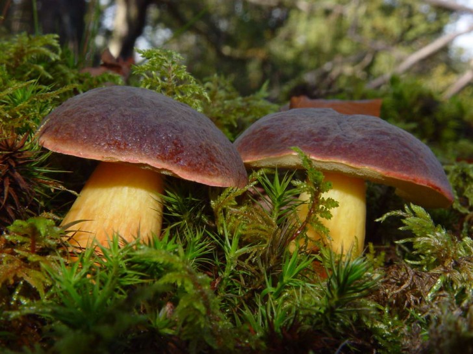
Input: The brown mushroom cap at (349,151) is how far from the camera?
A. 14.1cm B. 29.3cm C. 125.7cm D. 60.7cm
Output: A
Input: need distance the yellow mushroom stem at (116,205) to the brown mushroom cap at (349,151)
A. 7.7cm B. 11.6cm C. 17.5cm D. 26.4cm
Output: A
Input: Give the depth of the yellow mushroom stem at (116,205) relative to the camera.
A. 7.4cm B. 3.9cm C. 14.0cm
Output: C
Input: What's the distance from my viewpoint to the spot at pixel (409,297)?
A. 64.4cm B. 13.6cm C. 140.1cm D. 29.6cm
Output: B
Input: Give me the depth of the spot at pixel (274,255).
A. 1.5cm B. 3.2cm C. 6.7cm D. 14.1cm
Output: D
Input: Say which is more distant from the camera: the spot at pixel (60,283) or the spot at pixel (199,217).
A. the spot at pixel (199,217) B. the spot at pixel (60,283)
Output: A
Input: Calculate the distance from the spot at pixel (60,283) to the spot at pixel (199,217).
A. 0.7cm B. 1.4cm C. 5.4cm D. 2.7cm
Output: C
